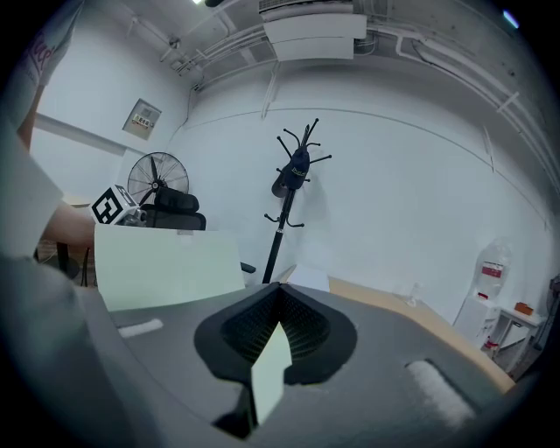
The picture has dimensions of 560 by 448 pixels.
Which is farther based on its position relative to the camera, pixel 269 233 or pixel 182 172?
pixel 182 172

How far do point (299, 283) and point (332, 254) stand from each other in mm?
364

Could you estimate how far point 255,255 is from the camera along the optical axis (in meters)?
1.052

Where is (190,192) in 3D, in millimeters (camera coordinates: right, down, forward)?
(-1083, -331, 1405)

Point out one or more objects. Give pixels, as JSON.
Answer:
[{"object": "raised cover", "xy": [166, 262]}]

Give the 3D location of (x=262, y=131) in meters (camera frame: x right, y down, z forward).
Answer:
(-0.171, -0.857, 1.131)

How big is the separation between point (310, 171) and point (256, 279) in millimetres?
965

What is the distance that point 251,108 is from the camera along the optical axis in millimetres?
1212

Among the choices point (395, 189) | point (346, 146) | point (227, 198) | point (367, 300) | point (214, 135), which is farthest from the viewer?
point (214, 135)

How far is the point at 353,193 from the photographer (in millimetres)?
840

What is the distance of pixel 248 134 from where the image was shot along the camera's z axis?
3.872 ft

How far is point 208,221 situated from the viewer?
126.1cm

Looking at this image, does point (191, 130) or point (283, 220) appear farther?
point (191, 130)

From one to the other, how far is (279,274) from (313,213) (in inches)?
20.94

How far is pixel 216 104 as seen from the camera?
143.9 cm

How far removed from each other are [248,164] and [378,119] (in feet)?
3.968

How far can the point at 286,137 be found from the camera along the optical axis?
104.1cm

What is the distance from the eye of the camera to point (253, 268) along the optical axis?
0.830 m
